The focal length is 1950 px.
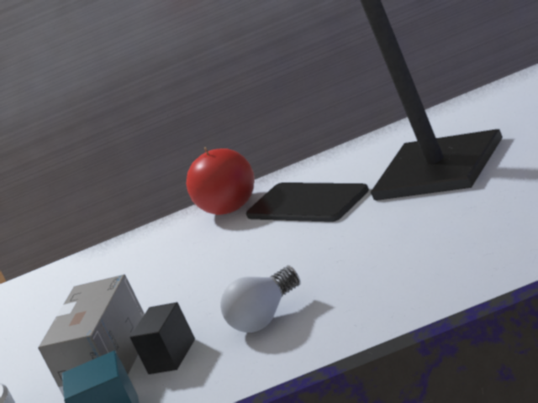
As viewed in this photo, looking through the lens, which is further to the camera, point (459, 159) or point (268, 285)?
point (459, 159)

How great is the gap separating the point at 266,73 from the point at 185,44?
120 millimetres

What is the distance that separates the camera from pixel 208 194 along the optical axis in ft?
7.53

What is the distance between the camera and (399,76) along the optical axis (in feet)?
7.06

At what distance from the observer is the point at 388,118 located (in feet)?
8.91

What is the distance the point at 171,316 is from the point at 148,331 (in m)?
0.03

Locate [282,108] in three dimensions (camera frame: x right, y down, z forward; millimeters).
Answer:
(18, -128, 2695)

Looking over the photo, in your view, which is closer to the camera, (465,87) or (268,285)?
(268,285)

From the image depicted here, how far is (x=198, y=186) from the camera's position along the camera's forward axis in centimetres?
229.7

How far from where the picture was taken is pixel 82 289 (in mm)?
2125

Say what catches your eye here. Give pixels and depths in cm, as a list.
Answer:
- bulb [256, 299]: 201.2 cm
- phone [308, 201]: 225.5 cm

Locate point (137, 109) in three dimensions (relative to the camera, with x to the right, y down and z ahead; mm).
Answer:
(-180, -126, 2677)

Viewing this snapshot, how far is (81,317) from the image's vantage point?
6.769 ft

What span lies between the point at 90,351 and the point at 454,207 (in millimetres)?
423

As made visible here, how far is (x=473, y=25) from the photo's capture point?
2.67 m

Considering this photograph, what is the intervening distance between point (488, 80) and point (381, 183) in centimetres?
55.2

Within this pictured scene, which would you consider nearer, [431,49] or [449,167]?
[449,167]

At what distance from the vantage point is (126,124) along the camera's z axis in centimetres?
268.4
